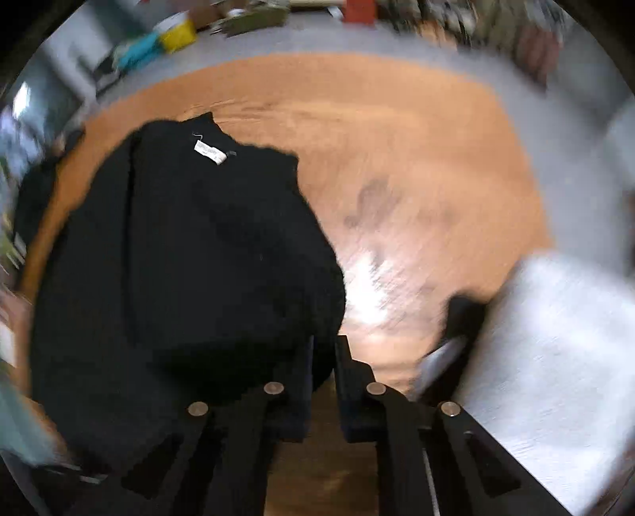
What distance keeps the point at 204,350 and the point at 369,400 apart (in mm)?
138

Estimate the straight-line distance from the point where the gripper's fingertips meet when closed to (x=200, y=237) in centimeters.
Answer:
14.4

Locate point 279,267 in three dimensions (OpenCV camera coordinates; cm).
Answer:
(-2.9, -0.9, 19.0)

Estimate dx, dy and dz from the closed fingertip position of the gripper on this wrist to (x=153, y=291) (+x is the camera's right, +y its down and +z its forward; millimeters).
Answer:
(-144, -26, 52)

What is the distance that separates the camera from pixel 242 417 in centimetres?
6.6

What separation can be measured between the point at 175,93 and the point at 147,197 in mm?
390

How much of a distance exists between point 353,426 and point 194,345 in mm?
144

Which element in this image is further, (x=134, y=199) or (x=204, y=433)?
(x=134, y=199)

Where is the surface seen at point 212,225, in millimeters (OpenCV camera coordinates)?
(-92, -48, 201)

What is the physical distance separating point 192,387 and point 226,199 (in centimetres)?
16.4

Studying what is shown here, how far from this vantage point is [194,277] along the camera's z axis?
0.609ft

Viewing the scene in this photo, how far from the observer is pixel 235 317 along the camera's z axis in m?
0.175

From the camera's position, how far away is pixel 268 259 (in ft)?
0.632

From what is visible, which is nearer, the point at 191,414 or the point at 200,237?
the point at 191,414

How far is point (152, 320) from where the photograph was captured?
0.173 metres

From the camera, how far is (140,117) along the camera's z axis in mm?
357

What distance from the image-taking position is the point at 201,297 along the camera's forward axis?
18.0cm

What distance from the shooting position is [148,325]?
0.171 meters

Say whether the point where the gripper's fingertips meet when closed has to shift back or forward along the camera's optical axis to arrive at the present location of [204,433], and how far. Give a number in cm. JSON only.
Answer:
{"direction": "back", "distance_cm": 7.0}

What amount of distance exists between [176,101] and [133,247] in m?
0.401

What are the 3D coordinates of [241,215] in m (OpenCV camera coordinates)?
(-0.064, -0.056, 0.200)

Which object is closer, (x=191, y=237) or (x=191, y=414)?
(x=191, y=414)

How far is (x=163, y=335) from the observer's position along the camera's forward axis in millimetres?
169
